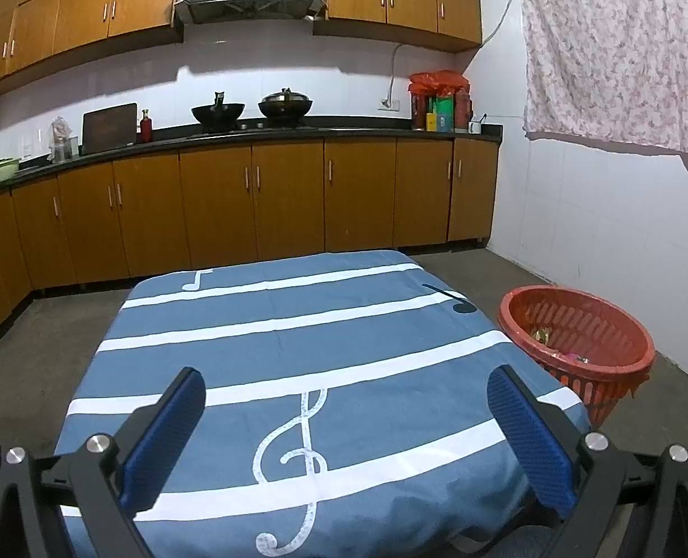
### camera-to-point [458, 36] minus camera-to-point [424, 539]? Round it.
Estimated 5 feet.

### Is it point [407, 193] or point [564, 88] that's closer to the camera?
Closer: point [564, 88]

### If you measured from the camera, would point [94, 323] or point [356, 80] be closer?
Should be point [94, 323].

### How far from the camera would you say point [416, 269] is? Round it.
It's roughly 2 feet from the lens.

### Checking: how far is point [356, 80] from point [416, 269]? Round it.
Just about 7 feet.

